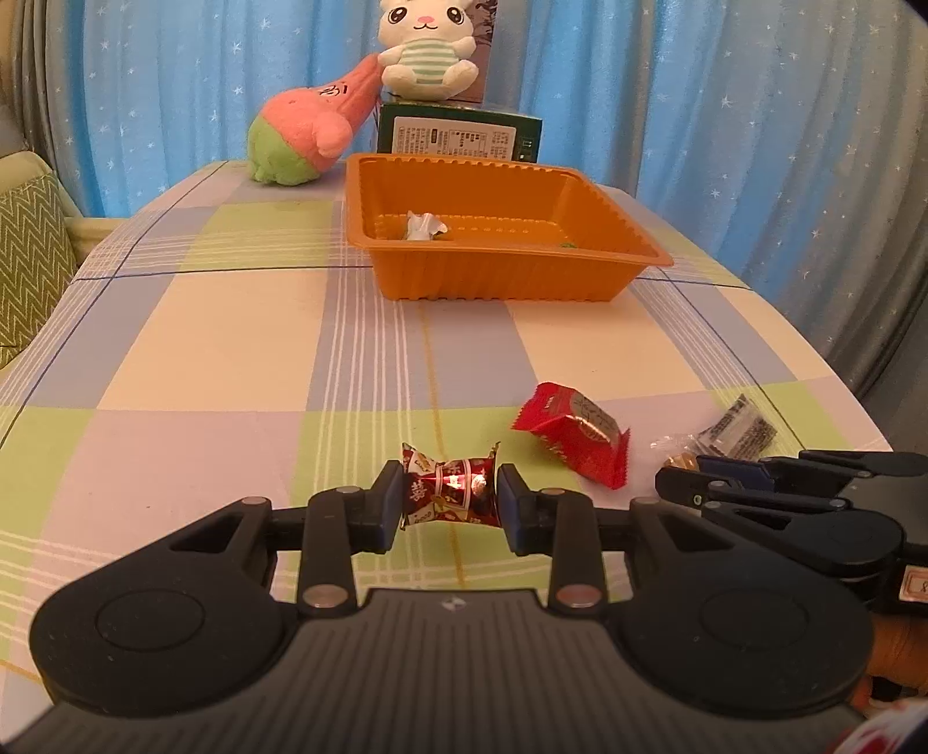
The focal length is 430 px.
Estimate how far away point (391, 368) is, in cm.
27.6
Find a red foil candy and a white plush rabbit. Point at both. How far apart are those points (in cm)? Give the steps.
Red foil candy: pixel (572, 425), depth ≈ 21.1 cm
White plush rabbit: pixel (430, 43), depth ≈ 42.3 cm
Gap in the image plane ≈ 43.6 cm
Depth gap = 42.3 − 21.1 = 21.2 cm
Distance = √(gap in the image plane² + depth gap²) = √(43.6² + 21.2²) = 48.5 cm
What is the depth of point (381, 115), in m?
0.441
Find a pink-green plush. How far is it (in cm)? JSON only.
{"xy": [304, 129], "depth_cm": 47.4}
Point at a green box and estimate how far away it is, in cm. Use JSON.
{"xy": [407, 126], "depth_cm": 45.4}
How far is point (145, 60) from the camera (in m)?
0.665
